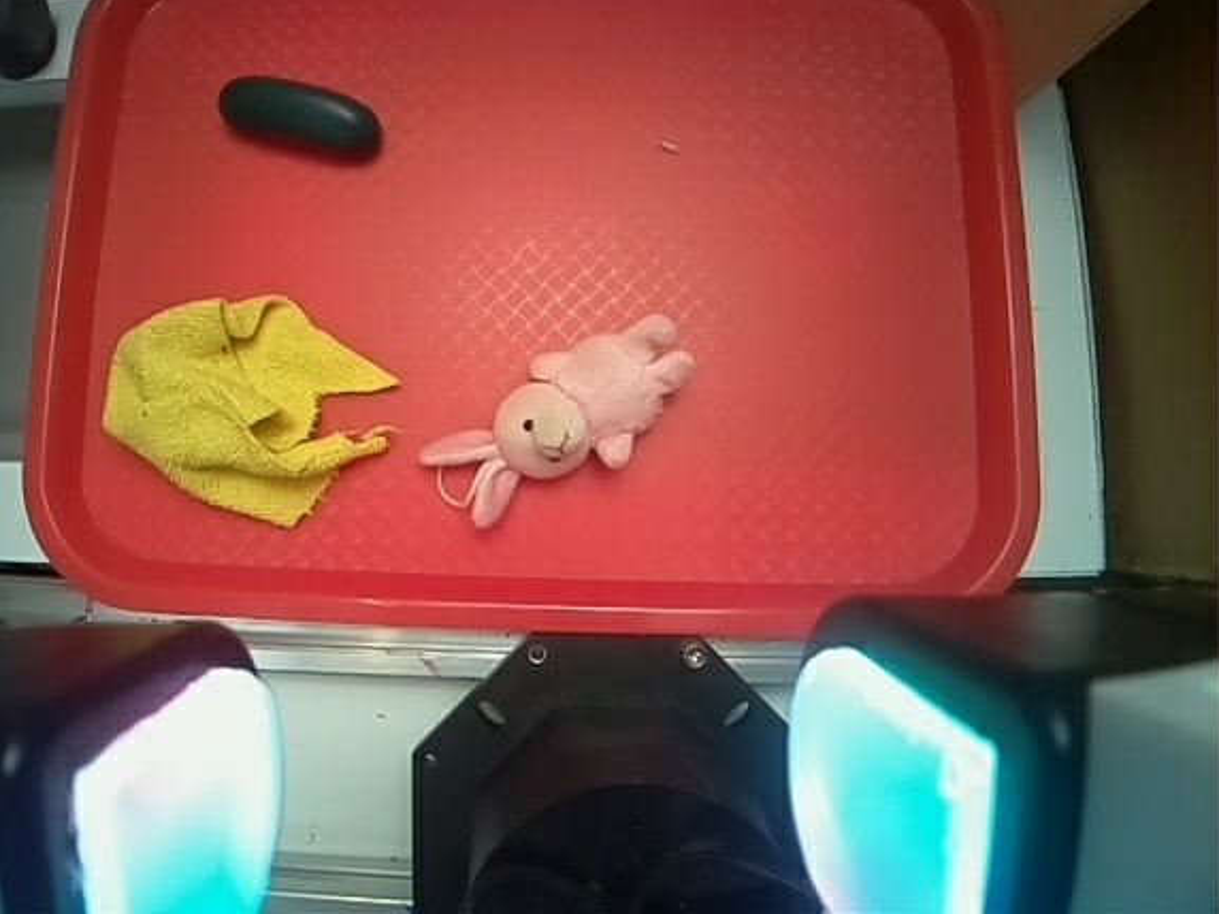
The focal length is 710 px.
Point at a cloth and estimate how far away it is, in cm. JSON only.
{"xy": [224, 403], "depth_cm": 28.6}
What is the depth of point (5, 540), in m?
0.310
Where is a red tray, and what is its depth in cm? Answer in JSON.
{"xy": [565, 574], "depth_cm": 28.8}
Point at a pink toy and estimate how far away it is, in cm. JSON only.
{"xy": [565, 412], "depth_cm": 27.6}
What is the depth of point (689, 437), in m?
0.292
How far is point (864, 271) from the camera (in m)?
0.298
